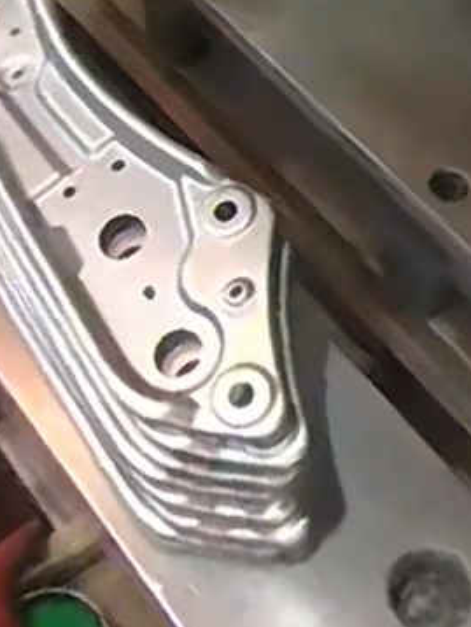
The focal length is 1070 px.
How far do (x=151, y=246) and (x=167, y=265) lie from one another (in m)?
0.02

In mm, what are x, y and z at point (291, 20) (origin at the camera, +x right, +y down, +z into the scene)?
(36, -189, 676)

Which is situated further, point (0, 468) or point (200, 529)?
point (0, 468)

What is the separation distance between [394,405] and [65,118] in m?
0.24

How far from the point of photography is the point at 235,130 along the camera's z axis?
2.336 feet

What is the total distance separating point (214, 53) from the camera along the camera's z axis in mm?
692

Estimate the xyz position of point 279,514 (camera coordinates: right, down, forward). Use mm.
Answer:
(23, 99, 558)

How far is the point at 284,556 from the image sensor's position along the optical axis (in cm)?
59.9

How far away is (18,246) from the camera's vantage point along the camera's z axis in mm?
614

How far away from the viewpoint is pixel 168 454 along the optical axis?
53.0cm

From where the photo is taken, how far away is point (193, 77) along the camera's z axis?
0.71 m

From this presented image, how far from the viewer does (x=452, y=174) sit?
0.55 m

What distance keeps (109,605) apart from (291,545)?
8.07 inches

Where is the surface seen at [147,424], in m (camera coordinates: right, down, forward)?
(-0.041, 0.051, 0.522)

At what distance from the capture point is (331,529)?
0.60m

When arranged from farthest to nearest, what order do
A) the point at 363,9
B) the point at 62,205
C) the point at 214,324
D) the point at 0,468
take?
the point at 0,468 → the point at 363,9 → the point at 62,205 → the point at 214,324

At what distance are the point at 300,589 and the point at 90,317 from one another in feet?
0.60

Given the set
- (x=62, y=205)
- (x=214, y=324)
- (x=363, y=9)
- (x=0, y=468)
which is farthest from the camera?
(x=0, y=468)

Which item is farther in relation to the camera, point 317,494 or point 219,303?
point 317,494

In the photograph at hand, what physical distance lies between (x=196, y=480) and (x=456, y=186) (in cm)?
19.8

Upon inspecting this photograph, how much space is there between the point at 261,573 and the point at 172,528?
56 mm

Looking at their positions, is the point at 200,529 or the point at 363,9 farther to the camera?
the point at 363,9

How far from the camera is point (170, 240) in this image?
563 mm
